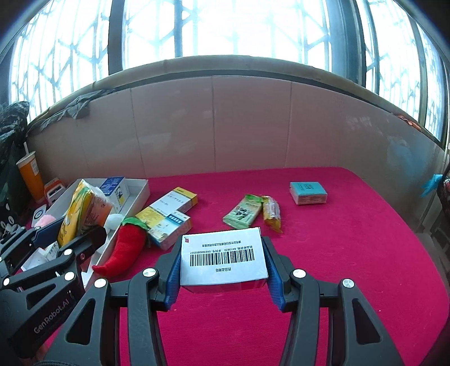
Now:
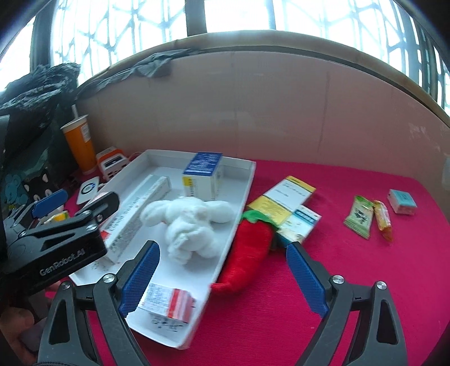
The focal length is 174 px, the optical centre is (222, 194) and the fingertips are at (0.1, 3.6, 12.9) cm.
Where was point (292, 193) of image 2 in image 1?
[172, 202]
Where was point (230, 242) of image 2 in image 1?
[113, 241]
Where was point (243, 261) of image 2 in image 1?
[117, 252]
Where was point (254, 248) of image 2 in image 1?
[125, 244]
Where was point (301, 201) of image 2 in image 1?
[178, 207]
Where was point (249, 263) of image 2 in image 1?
[122, 254]
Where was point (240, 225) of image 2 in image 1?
[119, 229]
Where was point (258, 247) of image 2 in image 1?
[128, 243]
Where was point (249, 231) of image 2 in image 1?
[122, 232]
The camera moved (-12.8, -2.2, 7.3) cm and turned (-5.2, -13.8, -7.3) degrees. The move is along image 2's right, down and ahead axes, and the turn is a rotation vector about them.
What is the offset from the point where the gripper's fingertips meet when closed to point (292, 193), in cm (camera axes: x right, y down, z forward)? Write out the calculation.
In image 1: (172, 202)
Lens distortion: too large to triangulate
Depth by eye ≈ 26.3 cm
Right of the camera ≈ 11.2 cm
Down from the camera ≈ -0.1 cm
From the fingertips = (right, down, depth) - fingertips = (11.2, -0.1, 26.3) - (0.1, 3.6, 12.9) = (11.1, -3.7, 13.4) cm
Would the fingertips close on that exact spot? no
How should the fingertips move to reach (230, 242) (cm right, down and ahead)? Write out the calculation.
In image 1: (113, 241)
Lens distortion: too large to triangulate
Depth by eye ≈ 18.6 cm
Right of the camera ≈ 0.9 cm
Down from the camera ≈ 5.3 cm
From the fingertips = (right, down, depth) - fingertips = (0.9, 5.3, 18.6) - (0.1, 3.6, 12.9) = (0.8, 1.7, 5.7) cm
Would the fingertips close on that exact spot? no
